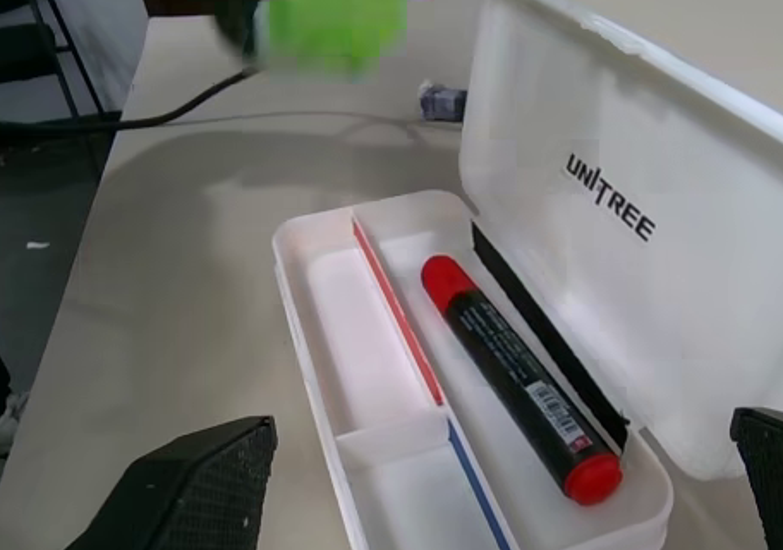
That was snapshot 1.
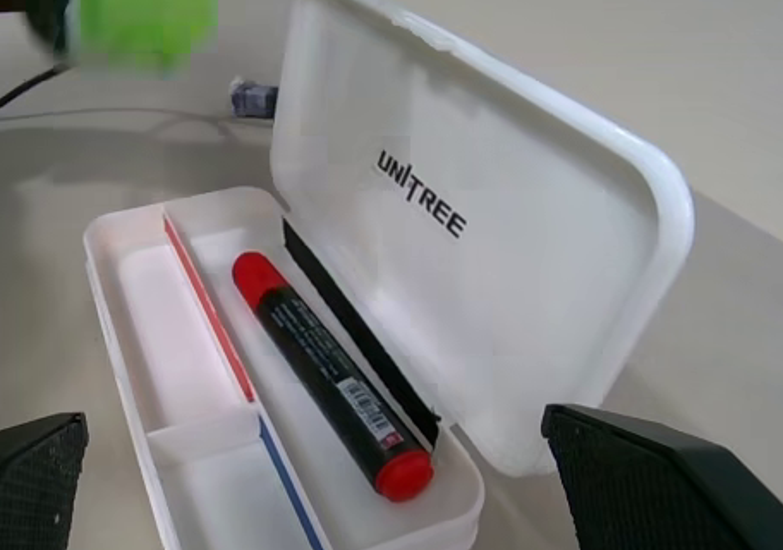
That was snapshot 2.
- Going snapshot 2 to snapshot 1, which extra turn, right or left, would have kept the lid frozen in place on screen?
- right
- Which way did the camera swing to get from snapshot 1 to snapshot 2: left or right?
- right
